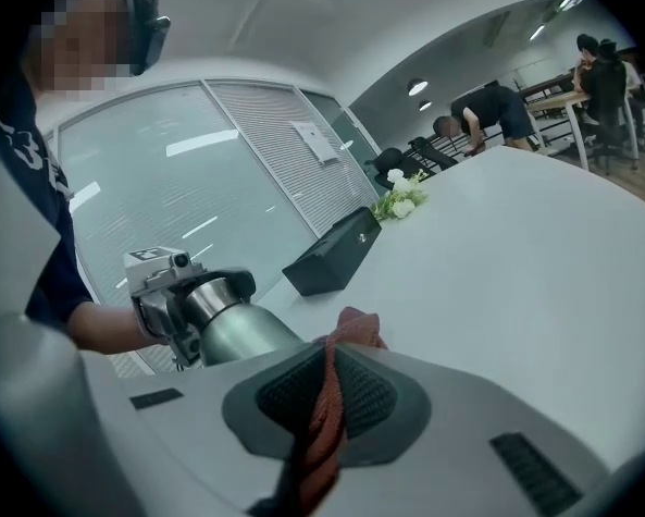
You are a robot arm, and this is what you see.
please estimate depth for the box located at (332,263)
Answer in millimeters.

286

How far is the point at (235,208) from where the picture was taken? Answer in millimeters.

815

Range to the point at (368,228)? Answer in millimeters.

393

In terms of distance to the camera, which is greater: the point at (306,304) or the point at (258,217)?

point at (258,217)

